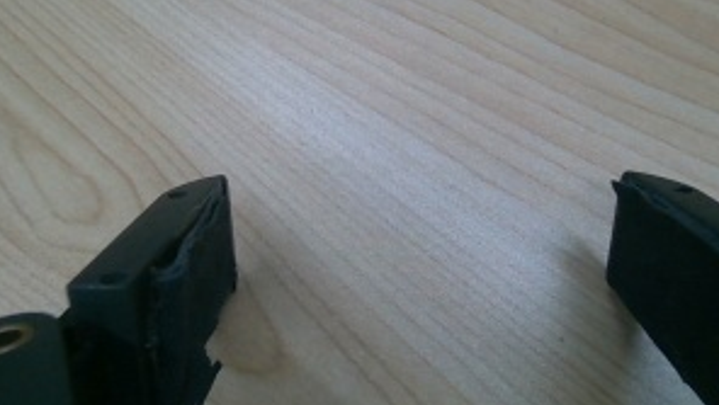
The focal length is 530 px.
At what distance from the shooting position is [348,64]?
13.0cm

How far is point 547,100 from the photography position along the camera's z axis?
0.405 ft

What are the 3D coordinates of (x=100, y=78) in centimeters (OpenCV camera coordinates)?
(-6.3, -3.1, 13.0)

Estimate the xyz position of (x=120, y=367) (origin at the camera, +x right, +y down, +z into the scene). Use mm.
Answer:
(-28, 19, 63)

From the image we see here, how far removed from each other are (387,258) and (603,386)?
46 millimetres

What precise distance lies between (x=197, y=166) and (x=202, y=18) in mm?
46

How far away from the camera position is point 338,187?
0.115m

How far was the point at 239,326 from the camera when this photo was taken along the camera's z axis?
10.3 cm

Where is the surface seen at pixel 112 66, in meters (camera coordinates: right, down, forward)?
(-0.061, -0.034, 0.131)

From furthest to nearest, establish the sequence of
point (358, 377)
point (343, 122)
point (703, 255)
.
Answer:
1. point (343, 122)
2. point (358, 377)
3. point (703, 255)

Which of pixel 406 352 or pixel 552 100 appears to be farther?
pixel 552 100

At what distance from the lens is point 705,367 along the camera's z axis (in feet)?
0.224

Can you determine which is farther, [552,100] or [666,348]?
[552,100]

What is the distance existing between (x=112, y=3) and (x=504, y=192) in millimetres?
114

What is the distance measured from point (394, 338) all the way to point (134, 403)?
4.9 cm

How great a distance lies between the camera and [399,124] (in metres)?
0.122

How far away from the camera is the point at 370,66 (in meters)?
0.129

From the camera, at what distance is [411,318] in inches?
4.03

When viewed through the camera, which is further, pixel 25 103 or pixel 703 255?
pixel 25 103

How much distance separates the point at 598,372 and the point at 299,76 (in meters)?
0.091

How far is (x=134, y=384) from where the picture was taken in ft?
0.210

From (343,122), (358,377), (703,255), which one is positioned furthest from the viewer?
(343,122)
